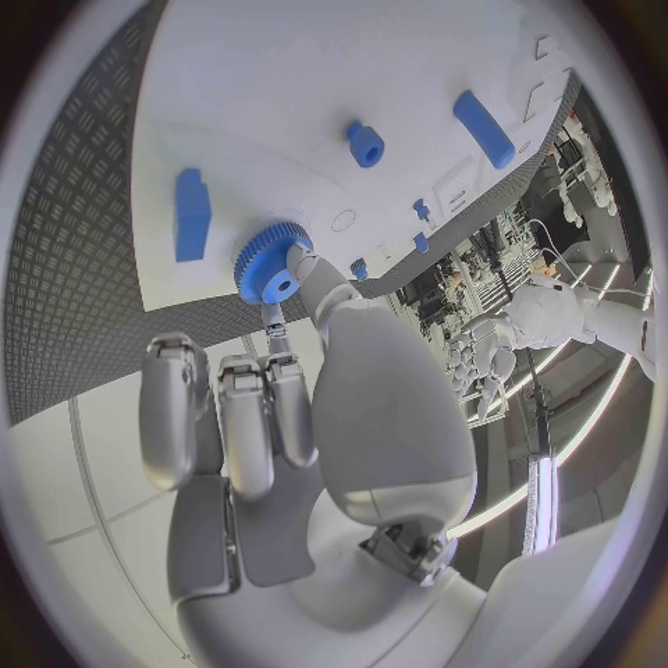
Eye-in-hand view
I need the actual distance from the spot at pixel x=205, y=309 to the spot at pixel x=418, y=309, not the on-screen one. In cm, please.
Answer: 195.1 cm.
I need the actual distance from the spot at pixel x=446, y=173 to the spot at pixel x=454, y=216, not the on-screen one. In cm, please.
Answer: 18.4 cm.
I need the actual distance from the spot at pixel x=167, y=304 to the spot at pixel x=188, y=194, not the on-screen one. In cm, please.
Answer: 10.7 cm.
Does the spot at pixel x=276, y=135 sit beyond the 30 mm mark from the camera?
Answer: Yep.
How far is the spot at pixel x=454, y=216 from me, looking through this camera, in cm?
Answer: 28.5 cm.
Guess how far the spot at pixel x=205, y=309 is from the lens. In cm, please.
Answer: 16.8 cm.
